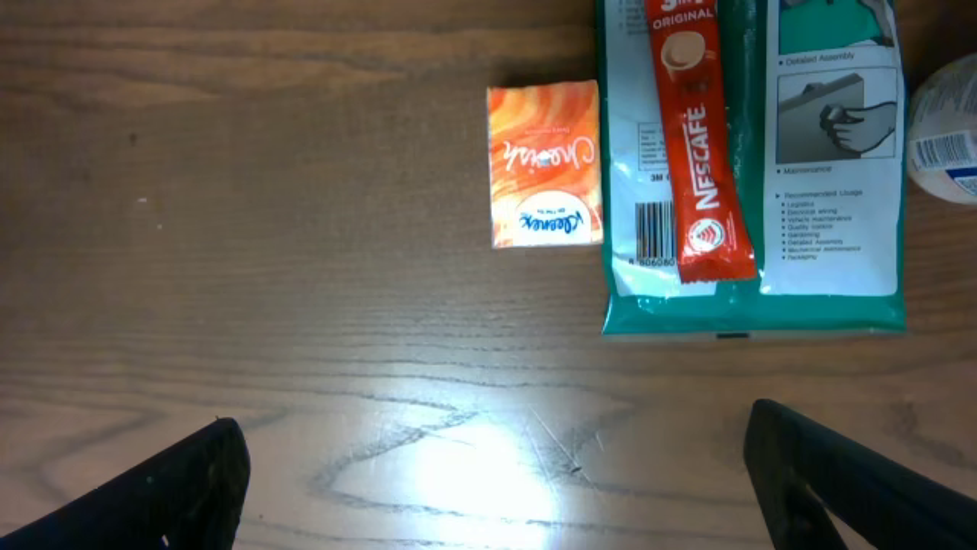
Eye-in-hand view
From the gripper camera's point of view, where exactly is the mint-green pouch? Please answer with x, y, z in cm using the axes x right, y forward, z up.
(14.5, 21.5, 7.5)

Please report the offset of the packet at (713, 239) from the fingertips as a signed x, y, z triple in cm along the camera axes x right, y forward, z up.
(10.5, 13.0, 5.0)

